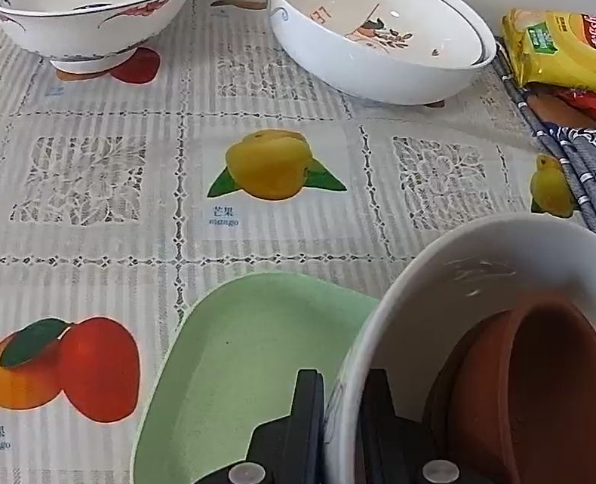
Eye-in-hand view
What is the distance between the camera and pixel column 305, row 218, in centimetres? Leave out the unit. 27.7
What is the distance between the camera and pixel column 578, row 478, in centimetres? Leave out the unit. 10.4
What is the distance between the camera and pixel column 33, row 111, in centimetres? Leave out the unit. 27.9
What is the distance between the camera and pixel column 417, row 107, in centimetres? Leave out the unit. 36.8
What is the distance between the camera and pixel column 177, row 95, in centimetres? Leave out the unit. 31.5
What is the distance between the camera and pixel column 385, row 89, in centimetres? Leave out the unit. 31.7
